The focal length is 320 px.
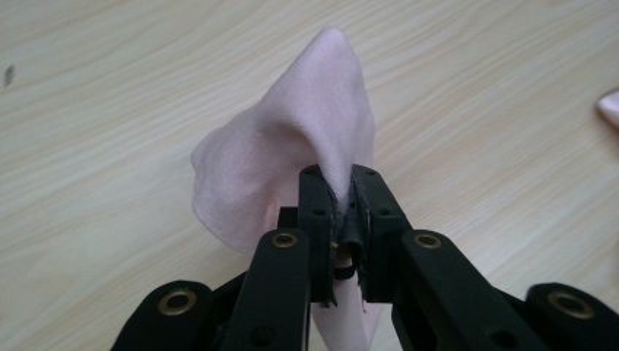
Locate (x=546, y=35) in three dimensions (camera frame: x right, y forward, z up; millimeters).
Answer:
(190, 252, 112)

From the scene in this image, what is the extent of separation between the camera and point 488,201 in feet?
0.69

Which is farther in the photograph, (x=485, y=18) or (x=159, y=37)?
(x=485, y=18)

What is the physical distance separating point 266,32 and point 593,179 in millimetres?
256

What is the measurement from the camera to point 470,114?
228 mm

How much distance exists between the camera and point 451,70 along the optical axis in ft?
0.78

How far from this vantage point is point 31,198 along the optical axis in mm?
192

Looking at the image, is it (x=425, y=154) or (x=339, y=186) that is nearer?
(x=339, y=186)

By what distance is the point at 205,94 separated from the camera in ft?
0.71

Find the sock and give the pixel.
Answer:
(292, 160)

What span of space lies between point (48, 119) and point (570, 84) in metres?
0.37

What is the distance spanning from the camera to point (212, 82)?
221 millimetres

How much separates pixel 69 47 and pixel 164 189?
0.13m

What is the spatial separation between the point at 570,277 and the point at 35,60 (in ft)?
1.26

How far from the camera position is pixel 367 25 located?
243 mm

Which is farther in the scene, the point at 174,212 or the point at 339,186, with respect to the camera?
the point at 174,212

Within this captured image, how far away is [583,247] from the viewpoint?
20.7 centimetres

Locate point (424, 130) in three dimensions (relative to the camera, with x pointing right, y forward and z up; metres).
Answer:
(0.080, 0.222, 0.031)
